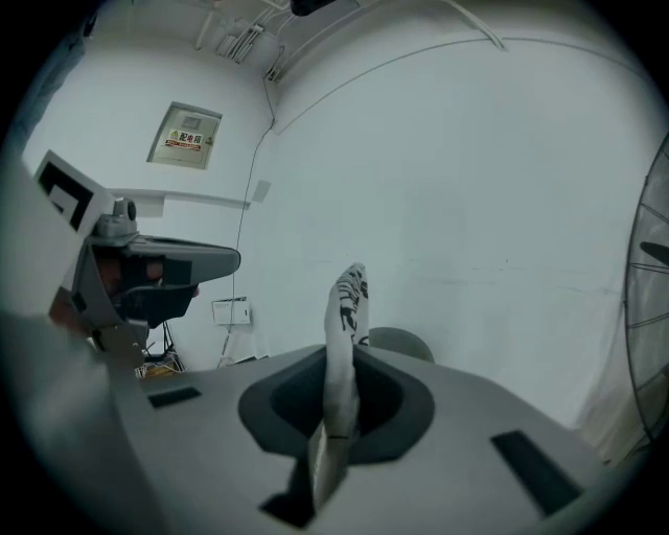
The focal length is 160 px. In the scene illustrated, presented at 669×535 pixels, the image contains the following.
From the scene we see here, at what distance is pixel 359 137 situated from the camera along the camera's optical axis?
0.65 metres

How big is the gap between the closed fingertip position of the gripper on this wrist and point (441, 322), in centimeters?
53.1

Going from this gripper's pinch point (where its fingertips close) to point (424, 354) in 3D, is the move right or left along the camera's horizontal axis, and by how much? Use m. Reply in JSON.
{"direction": "right", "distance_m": 0.283}

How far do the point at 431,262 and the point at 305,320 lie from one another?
29.09 inches

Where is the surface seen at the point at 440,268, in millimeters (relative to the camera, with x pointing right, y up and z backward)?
(343, -3, -476)

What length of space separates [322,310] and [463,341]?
2.104 ft

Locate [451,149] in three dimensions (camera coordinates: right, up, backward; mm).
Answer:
(403, 419, -414)

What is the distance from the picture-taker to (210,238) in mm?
1013

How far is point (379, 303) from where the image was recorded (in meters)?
0.62

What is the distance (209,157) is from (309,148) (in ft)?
2.73

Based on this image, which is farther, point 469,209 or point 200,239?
point 200,239

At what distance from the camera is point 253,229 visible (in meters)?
1.27

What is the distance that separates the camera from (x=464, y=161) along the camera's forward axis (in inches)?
15.45

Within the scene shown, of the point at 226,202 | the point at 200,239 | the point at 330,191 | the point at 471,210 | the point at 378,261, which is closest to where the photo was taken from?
the point at 471,210

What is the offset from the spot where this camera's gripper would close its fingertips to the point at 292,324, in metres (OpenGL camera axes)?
(-0.299, -0.330, -0.891)

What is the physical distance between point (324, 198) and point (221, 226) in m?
0.90

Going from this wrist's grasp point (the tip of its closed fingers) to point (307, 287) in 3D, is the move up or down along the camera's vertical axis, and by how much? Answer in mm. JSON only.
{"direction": "down", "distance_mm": 66}

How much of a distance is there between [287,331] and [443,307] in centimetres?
95.5

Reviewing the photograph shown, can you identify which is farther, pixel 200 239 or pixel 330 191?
pixel 200 239

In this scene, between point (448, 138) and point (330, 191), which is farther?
point (330, 191)

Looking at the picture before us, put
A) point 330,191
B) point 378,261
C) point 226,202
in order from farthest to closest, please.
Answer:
point 226,202 → point 330,191 → point 378,261

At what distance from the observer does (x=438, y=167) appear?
1.487 feet

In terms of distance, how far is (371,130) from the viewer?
0.60 metres

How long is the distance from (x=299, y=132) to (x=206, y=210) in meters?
0.92

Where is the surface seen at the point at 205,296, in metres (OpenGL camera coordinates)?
(-1.023, -0.225, -0.998)

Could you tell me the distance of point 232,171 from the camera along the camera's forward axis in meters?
1.04

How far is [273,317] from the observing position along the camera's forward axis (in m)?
1.16
